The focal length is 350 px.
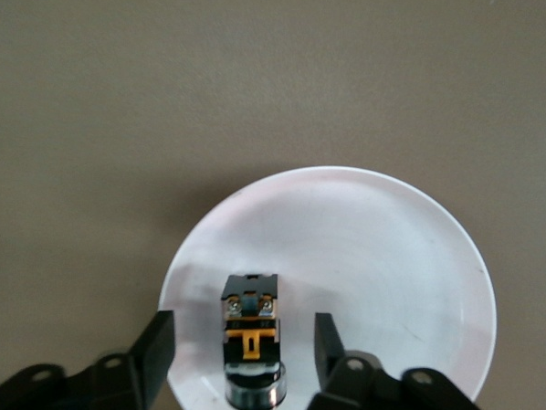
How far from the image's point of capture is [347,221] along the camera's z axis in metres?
0.200

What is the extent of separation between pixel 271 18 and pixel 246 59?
0.083 ft

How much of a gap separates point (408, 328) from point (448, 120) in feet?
0.401

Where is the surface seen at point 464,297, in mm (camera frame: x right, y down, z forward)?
(109, 53, 202)

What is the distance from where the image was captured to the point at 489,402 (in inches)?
8.79

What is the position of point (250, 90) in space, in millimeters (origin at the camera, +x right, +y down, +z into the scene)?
(-12, -64, 196)

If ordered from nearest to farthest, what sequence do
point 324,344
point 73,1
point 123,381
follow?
point 123,381 < point 324,344 < point 73,1

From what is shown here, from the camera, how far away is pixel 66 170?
7.99 inches

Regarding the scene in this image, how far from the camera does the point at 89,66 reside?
0.194 meters

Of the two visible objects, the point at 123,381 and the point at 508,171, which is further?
the point at 508,171

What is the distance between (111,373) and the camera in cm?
10.8

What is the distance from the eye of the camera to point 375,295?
208mm

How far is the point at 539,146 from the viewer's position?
0.654 feet

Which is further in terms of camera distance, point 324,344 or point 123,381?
point 324,344

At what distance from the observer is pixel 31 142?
0.201m

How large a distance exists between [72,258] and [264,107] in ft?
0.479

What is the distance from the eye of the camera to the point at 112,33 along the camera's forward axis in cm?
19.1

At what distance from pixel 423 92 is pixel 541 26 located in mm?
71

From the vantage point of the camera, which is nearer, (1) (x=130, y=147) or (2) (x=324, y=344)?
(2) (x=324, y=344)

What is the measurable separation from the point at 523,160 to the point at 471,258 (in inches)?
2.55

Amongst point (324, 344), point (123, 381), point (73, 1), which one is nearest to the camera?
point (123, 381)

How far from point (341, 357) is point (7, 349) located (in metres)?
0.219

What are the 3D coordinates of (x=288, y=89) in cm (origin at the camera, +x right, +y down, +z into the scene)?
(0.8, -6.4, 19.6)
